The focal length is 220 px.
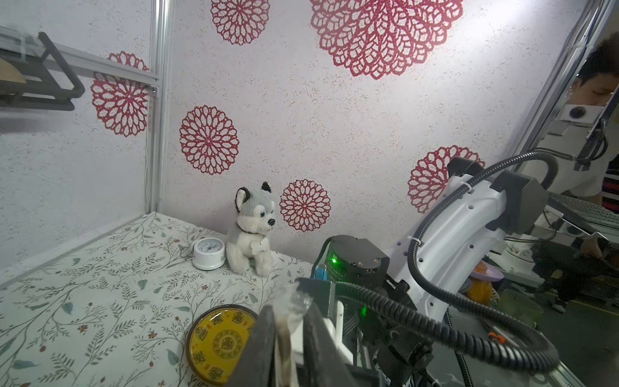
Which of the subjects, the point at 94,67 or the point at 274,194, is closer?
the point at 94,67

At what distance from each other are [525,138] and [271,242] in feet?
2.527

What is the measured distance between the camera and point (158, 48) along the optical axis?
25.16 inches

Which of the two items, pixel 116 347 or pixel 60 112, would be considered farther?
pixel 60 112

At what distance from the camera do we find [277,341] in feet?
0.237

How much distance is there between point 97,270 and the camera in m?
0.500

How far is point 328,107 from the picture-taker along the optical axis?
63.1 cm

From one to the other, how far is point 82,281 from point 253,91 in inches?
23.69

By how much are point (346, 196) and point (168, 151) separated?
0.617m

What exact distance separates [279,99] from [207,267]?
0.490 meters

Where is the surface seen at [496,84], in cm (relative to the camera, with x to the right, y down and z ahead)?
(51.8, -25.6, 55.5)

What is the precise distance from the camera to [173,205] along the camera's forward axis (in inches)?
31.11

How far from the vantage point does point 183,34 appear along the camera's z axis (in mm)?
646

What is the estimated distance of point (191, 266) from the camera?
22.95 inches

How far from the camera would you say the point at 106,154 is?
58.7 centimetres

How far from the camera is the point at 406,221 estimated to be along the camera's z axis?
67.7 centimetres

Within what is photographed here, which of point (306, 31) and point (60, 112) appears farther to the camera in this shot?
point (306, 31)

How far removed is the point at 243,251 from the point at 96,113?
0.487 meters

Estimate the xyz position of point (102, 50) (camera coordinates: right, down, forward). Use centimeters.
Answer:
(-45.7, -31.6, 51.6)

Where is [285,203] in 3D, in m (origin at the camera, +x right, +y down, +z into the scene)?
(-0.031, 0.039, 0.724)

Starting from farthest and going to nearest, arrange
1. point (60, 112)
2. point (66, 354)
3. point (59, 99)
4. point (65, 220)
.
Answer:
1. point (65, 220)
2. point (60, 112)
3. point (59, 99)
4. point (66, 354)

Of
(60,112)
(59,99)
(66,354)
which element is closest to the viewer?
(66,354)

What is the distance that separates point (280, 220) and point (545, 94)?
76.9cm
